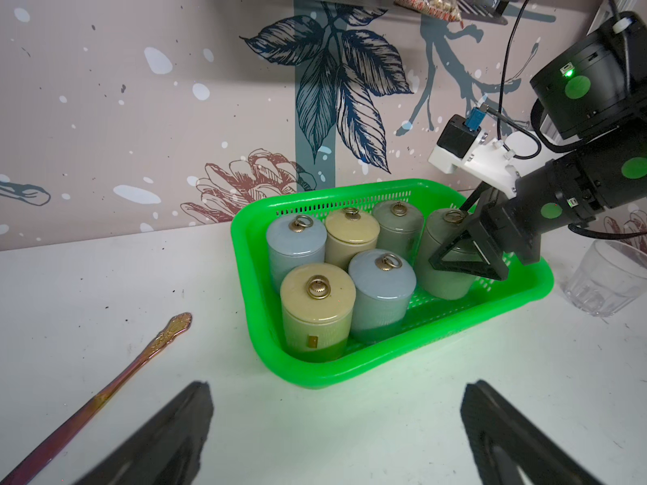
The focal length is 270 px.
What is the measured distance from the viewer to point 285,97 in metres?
0.482

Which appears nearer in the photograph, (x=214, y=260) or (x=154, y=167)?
(x=214, y=260)

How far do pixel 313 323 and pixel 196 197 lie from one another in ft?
1.235

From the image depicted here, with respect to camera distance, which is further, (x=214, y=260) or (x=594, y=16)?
(x=594, y=16)

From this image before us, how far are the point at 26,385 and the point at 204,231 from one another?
0.270 m

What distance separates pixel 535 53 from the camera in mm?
585

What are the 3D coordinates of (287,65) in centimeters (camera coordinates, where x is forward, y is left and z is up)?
(45.5, 5.9, 27.8)

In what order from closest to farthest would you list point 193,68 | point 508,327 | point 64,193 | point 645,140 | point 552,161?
1. point 645,140
2. point 552,161
3. point 508,327
4. point 193,68
5. point 64,193

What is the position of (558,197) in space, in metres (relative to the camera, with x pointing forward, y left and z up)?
(0.226, -0.206, 0.037)

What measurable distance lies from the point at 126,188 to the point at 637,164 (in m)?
0.636

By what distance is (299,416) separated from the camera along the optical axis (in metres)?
0.286

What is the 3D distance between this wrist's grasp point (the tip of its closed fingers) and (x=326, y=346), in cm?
19.8

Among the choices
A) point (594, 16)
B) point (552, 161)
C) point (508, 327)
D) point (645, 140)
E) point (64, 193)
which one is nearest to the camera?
point (645, 140)

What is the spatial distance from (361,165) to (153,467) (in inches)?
23.35

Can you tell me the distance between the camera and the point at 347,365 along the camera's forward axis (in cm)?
22.3

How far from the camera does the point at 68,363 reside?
1.039ft

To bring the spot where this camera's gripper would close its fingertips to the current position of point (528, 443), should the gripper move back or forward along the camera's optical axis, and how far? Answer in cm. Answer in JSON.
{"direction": "back", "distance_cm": 3.1}

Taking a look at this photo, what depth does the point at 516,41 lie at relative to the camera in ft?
1.826

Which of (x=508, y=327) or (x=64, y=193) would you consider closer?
(x=508, y=327)

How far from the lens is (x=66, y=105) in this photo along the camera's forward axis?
39.8 centimetres

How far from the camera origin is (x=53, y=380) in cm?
30.3

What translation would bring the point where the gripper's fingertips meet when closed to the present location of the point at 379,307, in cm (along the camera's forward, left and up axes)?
(19.9, -5.6, -1.8)

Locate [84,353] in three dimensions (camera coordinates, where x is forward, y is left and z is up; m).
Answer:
(0.325, 0.269, -0.117)

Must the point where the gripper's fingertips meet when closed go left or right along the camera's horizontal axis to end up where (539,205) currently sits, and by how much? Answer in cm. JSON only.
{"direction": "right", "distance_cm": 19.4}

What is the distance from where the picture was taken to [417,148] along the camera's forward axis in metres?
0.632

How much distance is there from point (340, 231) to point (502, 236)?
0.613 feet

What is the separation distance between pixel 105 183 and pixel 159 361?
0.311 meters
